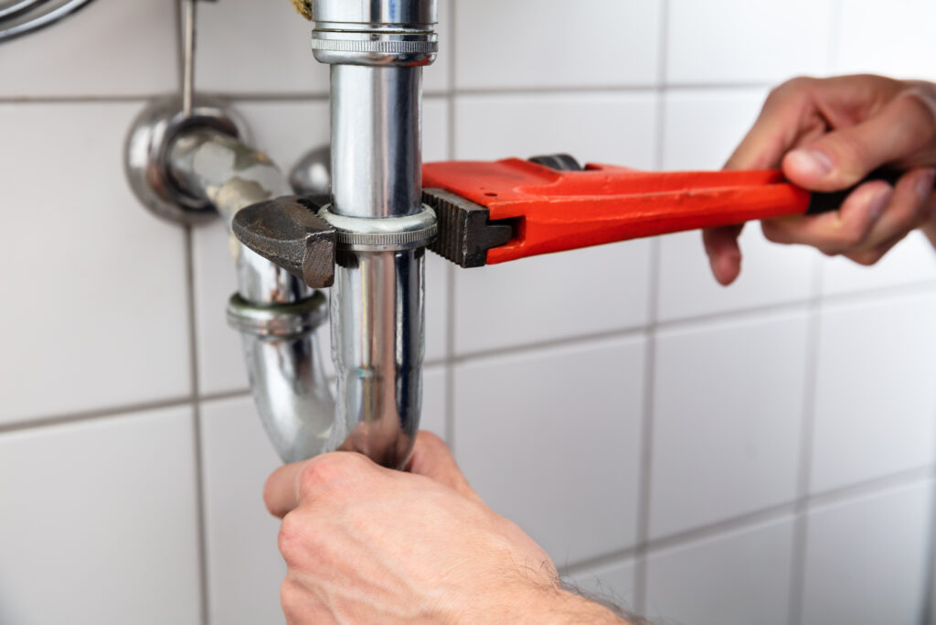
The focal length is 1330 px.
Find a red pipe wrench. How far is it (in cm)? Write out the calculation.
Pixel: (591, 203)
Edges: (438, 210), (895, 181)
Size in pixels = sqrt((895 - 438)^2 + (210 - 181)^2) = 458 px
Physical size: about 17.1 cm
Distance = focal length * physical size / size in pixels = 1330 * 17.1 / 458 = 49.7 cm
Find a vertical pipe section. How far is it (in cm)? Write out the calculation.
Pixel: (377, 275)
Edges: (374, 68), (385, 464)
Size in pixels = sqrt((385 - 374)^2 + (464 - 68)^2) = 396 px
Physical size: about 13.7 cm
Distance = focal length * physical size / size in pixels = 1330 * 13.7 / 396 = 46.0 cm
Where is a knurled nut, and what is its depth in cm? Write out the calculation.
Pixel: (376, 46)
Edges: (312, 45), (438, 48)
Size in pixels = sqrt((438 - 312)^2 + (48 - 45)^2) = 126 px
Physical size: about 4.2 cm
Distance = focal length * physical size / size in pixels = 1330 * 4.2 / 126 = 44.3 cm
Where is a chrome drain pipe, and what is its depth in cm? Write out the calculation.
Pixel: (266, 290)
Edges: (170, 96), (324, 451)
Size in pixels = sqrt((324 - 170)^2 + (451 - 96)^2) = 387 px
Physical size: about 15.9 cm
Distance = focal length * physical size / size in pixels = 1330 * 15.9 / 387 = 54.6 cm
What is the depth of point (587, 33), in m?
0.698
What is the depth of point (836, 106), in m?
0.675
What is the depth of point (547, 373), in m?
0.738
